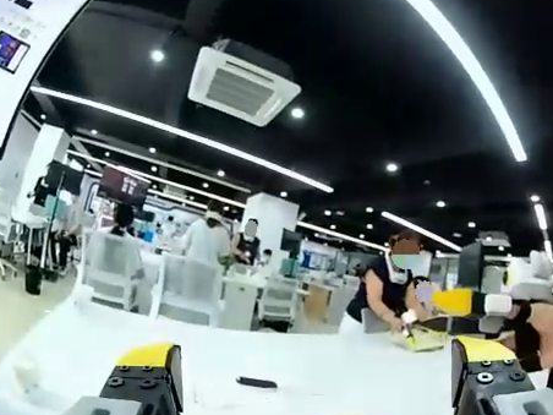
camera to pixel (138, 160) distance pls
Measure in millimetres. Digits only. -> 5573
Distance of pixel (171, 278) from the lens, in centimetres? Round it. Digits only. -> 167
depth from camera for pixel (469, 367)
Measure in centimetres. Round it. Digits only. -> 7
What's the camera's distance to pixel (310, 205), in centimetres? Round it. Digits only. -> 581
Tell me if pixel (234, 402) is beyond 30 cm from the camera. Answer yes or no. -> Yes.
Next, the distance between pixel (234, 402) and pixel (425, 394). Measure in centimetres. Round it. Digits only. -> 63
